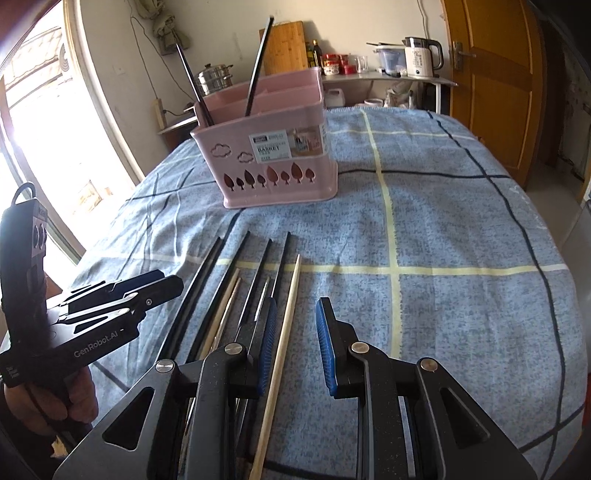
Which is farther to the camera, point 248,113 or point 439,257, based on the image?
point 248,113

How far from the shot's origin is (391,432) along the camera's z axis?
0.038m

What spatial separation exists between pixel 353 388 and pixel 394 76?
1.270m

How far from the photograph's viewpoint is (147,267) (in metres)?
0.238

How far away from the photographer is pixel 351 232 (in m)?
0.205

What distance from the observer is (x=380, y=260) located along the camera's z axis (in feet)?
0.585

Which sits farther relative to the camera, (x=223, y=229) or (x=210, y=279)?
(x=223, y=229)

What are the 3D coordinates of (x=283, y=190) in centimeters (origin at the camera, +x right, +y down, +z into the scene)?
(-1.3, -5.7, 25.8)

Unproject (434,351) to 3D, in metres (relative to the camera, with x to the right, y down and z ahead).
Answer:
(0.093, 0.074, 0.118)

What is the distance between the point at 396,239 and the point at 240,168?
0.592 feet

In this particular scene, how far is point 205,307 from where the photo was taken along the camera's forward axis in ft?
0.601

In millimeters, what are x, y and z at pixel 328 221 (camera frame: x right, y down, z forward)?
(33, -19, 224)

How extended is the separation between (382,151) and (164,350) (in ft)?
1.200

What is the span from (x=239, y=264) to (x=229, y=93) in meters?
0.229

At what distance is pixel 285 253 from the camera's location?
0.207 metres

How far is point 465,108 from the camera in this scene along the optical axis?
87.7 cm

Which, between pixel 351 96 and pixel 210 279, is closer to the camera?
pixel 210 279

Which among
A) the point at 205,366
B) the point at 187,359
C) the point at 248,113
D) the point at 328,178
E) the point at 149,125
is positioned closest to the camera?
the point at 205,366

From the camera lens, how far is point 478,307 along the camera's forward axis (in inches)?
4.96

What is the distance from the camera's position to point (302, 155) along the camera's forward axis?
22.2cm

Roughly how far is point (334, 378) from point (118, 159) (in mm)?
1641

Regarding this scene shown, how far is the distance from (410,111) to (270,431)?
0.599 metres

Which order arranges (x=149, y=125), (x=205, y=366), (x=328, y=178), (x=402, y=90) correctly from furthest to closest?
(x=149, y=125) > (x=402, y=90) > (x=328, y=178) > (x=205, y=366)
